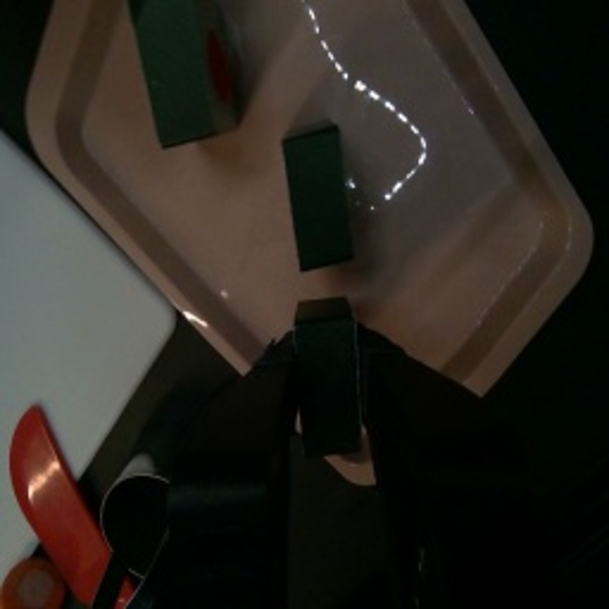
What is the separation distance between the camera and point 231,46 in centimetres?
15.2

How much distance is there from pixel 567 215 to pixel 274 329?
139mm

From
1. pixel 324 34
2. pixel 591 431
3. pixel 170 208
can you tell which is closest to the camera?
pixel 324 34

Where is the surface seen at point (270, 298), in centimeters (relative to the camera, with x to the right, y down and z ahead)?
(-1.8, -0.2, 18.4)

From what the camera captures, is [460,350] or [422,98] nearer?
[422,98]

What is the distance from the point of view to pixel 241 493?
70 millimetres

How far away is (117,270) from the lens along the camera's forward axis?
180mm

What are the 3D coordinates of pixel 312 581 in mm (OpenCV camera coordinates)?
(4, 135, 241)

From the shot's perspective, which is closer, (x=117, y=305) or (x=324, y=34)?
(x=324, y=34)

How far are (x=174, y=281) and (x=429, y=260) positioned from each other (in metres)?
0.122

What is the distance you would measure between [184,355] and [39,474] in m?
0.108

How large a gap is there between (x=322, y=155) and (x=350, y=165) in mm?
40

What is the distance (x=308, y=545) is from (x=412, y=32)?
21.6cm

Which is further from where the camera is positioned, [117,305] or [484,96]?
[117,305]

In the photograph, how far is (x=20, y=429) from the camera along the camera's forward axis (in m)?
0.207

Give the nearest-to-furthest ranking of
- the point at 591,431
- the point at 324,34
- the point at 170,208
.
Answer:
the point at 324,34, the point at 170,208, the point at 591,431

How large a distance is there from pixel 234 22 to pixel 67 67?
7.0cm

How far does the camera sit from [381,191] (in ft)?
0.548

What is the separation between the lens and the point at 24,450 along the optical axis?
0.210 metres

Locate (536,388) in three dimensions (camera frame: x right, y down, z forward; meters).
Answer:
(0.122, 0.033, 0.195)

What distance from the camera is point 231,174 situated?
0.167 metres

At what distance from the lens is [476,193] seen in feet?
0.545

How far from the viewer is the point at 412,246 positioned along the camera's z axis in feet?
0.571
